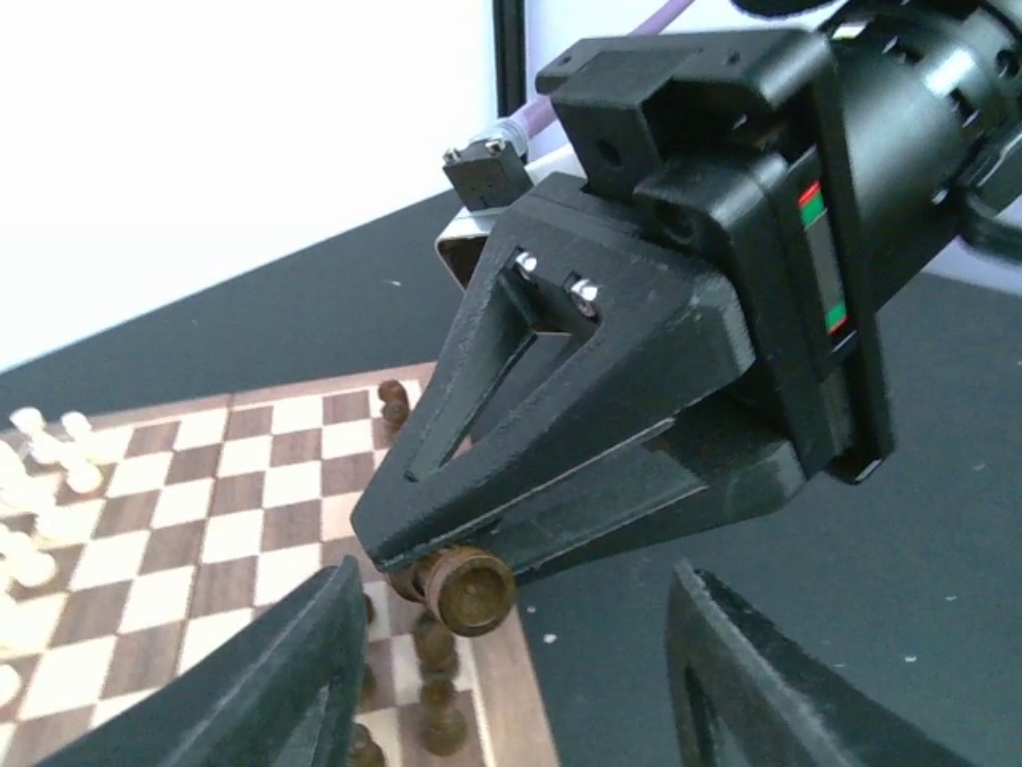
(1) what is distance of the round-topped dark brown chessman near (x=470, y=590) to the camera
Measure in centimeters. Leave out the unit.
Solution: 11.1
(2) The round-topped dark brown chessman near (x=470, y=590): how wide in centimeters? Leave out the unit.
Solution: 1.7
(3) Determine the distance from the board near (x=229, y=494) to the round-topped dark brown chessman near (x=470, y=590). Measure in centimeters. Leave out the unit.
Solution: 27.0
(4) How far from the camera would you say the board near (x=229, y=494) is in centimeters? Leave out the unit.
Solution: 33.7
